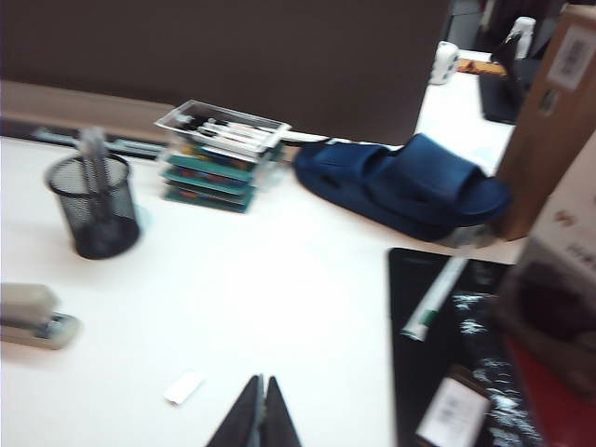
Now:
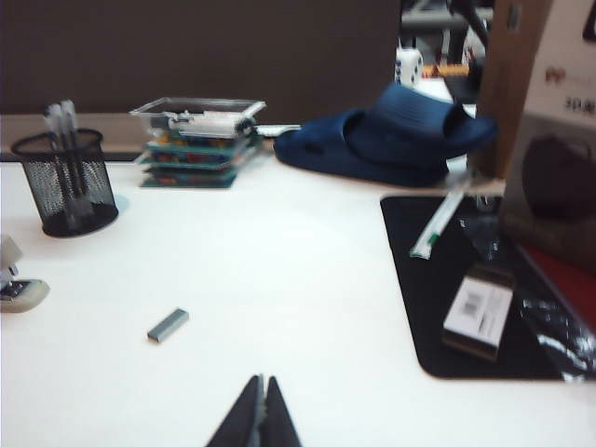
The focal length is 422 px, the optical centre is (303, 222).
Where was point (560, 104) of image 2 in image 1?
[565, 244]
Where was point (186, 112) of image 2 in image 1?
[211, 121]
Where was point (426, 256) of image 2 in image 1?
[418, 336]
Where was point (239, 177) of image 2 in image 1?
[258, 197]
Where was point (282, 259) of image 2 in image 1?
[288, 317]
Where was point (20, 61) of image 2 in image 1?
[47, 33]
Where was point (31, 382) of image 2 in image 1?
[68, 433]
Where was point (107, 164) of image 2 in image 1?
[131, 158]
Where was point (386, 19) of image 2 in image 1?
[426, 50]
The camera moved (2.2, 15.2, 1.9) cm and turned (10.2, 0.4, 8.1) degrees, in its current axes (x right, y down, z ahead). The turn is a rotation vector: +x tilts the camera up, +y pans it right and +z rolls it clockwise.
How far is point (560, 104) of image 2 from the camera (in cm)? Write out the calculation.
Same point in image 1: (565, 244)
Lens distortion: small
With the camera's turn undone = (565, 244) rotated by (-10.2, -0.4, -8.1) degrees = (571, 282)
Shift in y = 282 - 104 = 178 px
Pixels from centre = 282 - 222 = 60 px
Depth = (focal length * move down - pixels from centre * move ahead) / shift = (422 * 15.2 - 60 * 1.9) / 178 = (6414.4 - 114) / 178 = 6300.4 / 178 = 35.4 cm
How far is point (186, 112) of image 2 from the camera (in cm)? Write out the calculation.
Same point in image 1: (211, 121)
Lens distortion: small
With the camera's turn undone = (211, 121) rotated by (-10.2, -0.4, -8.1) degrees = (202, 211)
Shift in y = 211 - 112 = 99 px
Pixels from centre = 211 - 222 = -11 px
Depth = (focal length * move down - pixels from centre * move ahead) / shift = (422 * 15.2 - (-11) * 1.9) / 99 = (6414.4 - (-20.9)) / 99 = 6435.3 / 99 = 65.0 cm
